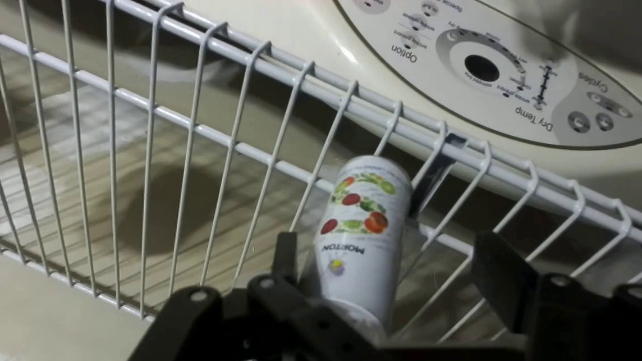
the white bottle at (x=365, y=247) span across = 38 millimetres
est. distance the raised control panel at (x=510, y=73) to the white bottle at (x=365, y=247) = 292 millimetres
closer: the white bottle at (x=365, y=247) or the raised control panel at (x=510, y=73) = the white bottle
